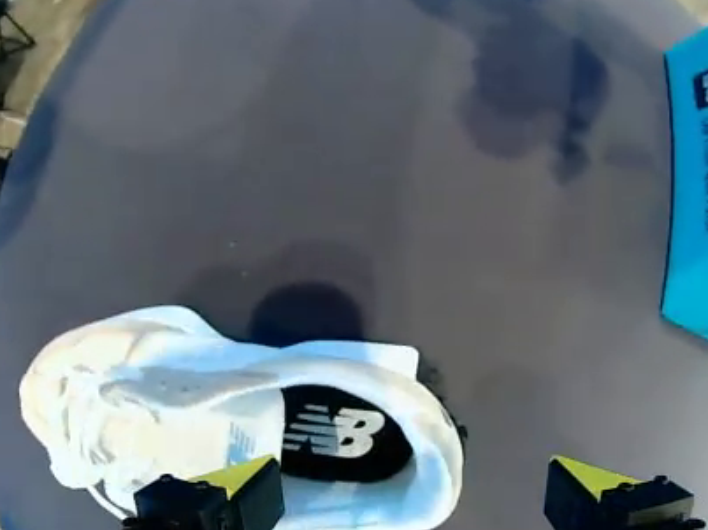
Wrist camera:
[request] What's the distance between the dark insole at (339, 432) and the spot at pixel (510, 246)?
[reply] approx. 173 millimetres
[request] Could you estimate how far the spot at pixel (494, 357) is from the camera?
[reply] approx. 241 millimetres
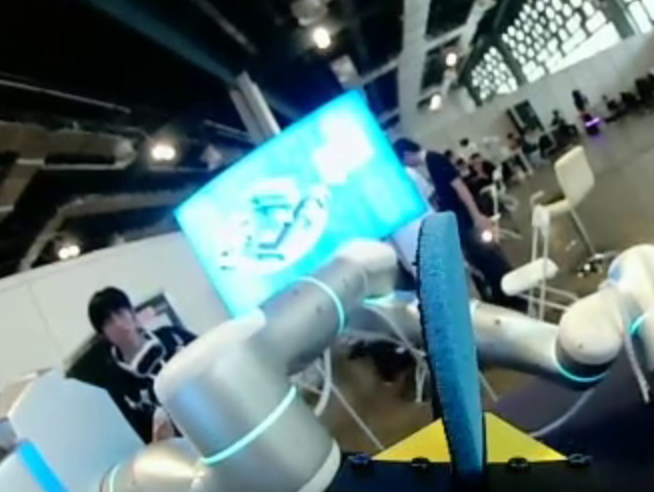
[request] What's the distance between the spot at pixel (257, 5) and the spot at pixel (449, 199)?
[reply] approx. 3880 millimetres
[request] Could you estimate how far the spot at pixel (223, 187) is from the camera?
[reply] approx. 1908 millimetres
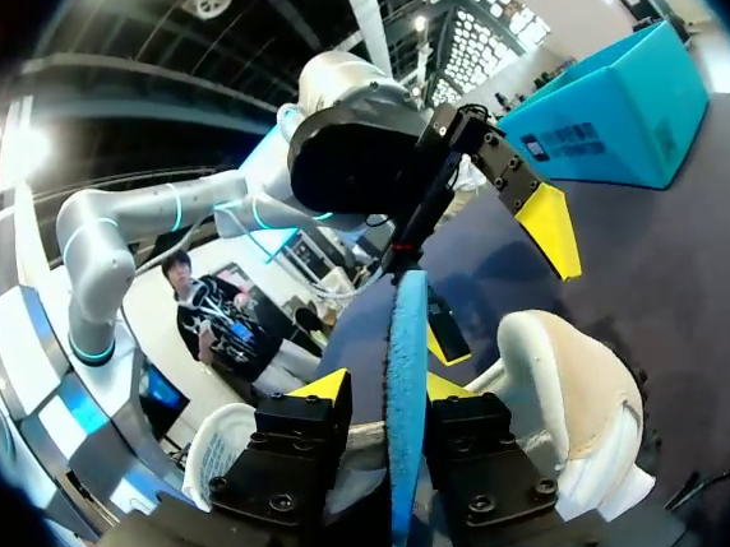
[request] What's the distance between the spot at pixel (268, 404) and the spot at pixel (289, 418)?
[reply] approx. 11 millimetres
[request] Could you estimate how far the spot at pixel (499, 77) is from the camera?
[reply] approx. 4728 millimetres
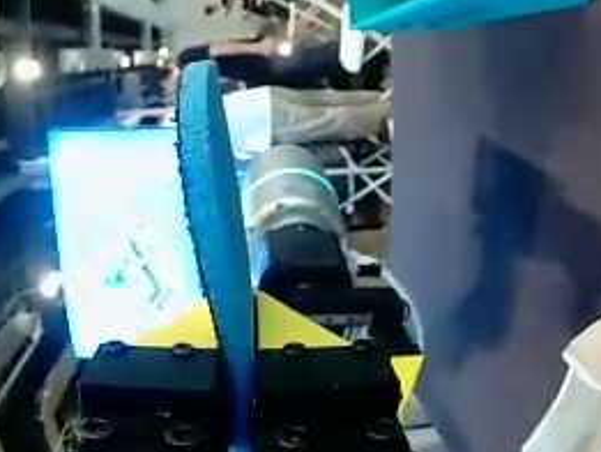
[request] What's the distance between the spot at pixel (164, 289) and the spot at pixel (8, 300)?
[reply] approx. 4386 millimetres
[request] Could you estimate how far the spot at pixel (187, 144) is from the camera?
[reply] approx. 88 millimetres
